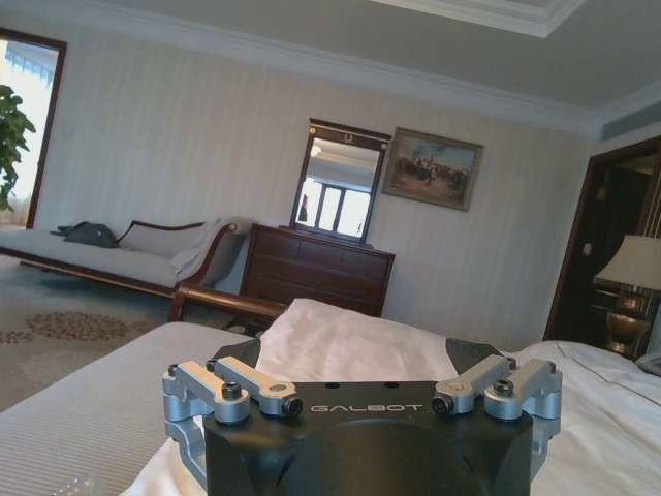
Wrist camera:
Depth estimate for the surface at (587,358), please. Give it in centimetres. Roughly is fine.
Close to 151 centimetres.
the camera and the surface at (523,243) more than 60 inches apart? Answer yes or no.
Yes.
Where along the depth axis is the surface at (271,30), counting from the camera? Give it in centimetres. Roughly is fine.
336 centimetres or so.
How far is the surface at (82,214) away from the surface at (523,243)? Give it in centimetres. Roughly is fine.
Just about 406 centimetres.
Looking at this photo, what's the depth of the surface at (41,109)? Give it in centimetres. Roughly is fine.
Approximately 399 centimetres.
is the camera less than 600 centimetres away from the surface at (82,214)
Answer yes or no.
Yes.
